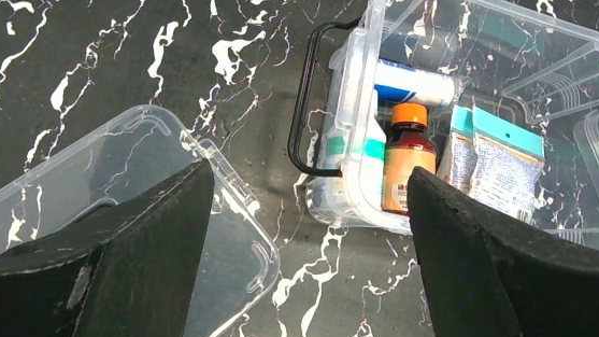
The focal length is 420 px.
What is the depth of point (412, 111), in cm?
34.4
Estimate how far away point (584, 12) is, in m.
0.47
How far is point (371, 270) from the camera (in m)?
0.34
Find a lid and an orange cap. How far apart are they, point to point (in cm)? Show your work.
Lid: pixel (142, 146), depth ≈ 32.1 cm
Orange cap: pixel (404, 113), depth ≈ 34.5 cm
Offset across the image ≈ 20.7 cm
Depth offset = 34.5 - 32.1 = 2.4 cm
Distance = √(offset across the image² + depth offset²) = √(20.7² + 2.4²) = 20.8 cm
